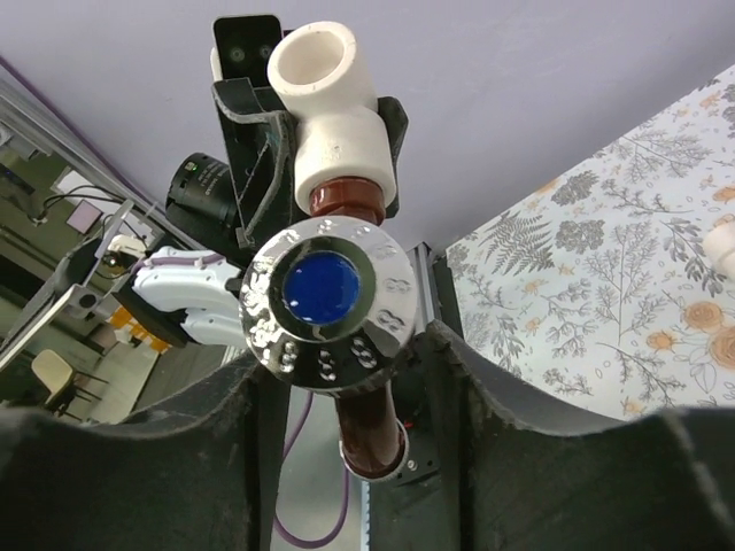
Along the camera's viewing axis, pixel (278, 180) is 18.4 centimeters out.
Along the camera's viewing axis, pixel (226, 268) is 43.1 centimeters out.
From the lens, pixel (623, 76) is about 60.9 centimeters away.
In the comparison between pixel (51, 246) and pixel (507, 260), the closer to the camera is pixel (507, 260).
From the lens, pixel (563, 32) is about 57.9 centimeters away.
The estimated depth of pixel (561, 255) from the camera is 53.8 centimeters.
